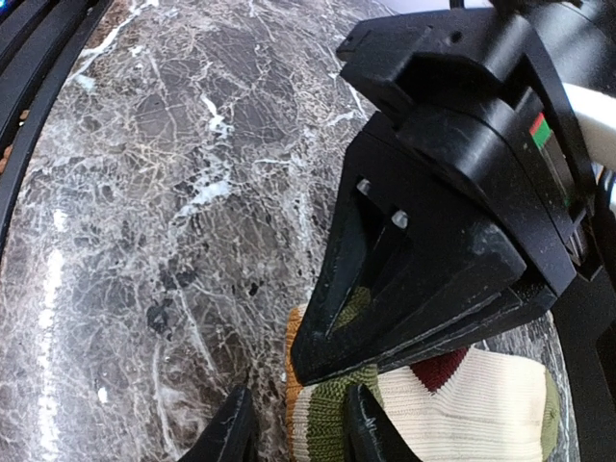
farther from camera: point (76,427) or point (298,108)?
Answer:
point (298,108)
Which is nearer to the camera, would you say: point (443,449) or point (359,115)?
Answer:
point (443,449)
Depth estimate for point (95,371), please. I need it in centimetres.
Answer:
roughly 9 centimeters
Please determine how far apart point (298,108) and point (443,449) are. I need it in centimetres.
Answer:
roughly 20 centimeters
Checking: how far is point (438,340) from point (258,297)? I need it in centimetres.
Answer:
roughly 7 centimeters
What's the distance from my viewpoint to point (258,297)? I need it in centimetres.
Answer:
roughly 12 centimeters
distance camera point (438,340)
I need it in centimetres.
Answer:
roughly 8 centimeters
